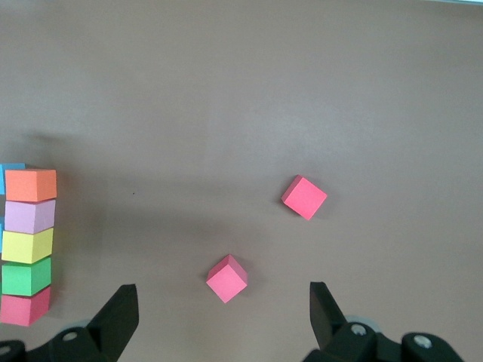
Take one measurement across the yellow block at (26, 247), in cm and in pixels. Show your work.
Physical size: about 6.0 cm
Opposite edges: (26, 234), (28, 263)
Apparent size = sqrt((28 - 26)^2 + (263 - 234)^2) = 29 px
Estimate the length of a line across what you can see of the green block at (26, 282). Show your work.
Physical size: about 6.6 cm
Opposite edges: (26, 264), (26, 296)
Apparent size = 296 - 264 = 32 px
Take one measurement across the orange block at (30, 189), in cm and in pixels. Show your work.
Physical size: about 6.4 cm
Opposite edges: (30, 169), (30, 201)
Apparent size = 201 - 169 = 32 px
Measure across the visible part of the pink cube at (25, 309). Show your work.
Physical size: about 6.0 cm
Opposite edges: (23, 297), (29, 325)
Apparent size = sqrt((29 - 23)^2 + (325 - 297)^2) = 29 px
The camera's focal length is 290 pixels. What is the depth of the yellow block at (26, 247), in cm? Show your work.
Distance = focal length * physical size / apparent size = 290 * 6.0 / 29 = 60.0 cm
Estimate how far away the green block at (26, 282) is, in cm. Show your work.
Distance = focal length * physical size / apparent size = 290 * 6.6 / 32 = 59.8 cm
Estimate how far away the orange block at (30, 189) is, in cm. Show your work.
Distance = focal length * physical size / apparent size = 290 * 6.4 / 32 = 58.0 cm
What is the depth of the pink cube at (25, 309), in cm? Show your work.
Distance = focal length * physical size / apparent size = 290 * 6.0 / 29 = 60.0 cm
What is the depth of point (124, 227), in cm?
63.2
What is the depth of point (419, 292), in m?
0.629
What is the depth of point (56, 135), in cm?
61.7
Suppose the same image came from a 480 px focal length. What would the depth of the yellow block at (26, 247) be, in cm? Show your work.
Distance = focal length * physical size / apparent size = 480 * 6.0 / 29 = 99.3 cm
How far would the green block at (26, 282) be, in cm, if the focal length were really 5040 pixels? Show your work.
Distance = focal length * physical size / apparent size = 5040 * 6.6 / 32 = 1039.5 cm
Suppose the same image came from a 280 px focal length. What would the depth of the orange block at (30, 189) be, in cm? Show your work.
Distance = focal length * physical size / apparent size = 280 * 6.4 / 32 = 56.0 cm
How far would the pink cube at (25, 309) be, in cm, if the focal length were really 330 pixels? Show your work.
Distance = focal length * physical size / apparent size = 330 * 6.0 / 29 = 68.3 cm
